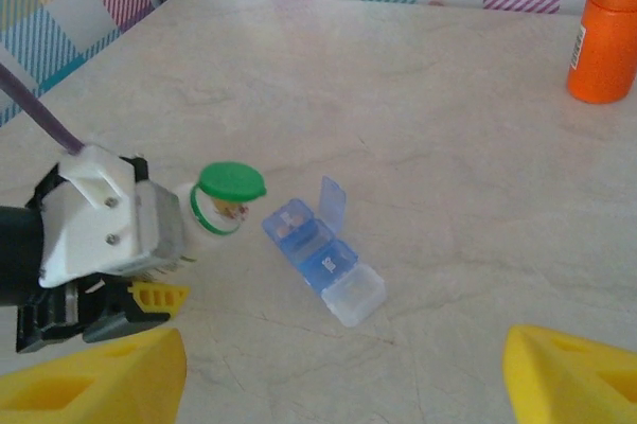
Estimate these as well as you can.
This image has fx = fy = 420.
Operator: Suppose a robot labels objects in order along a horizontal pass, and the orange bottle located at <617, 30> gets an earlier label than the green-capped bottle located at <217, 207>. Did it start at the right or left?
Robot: right
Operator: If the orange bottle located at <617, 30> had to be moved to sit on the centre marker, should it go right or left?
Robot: left
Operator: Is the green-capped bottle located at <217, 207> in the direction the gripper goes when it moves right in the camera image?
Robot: no
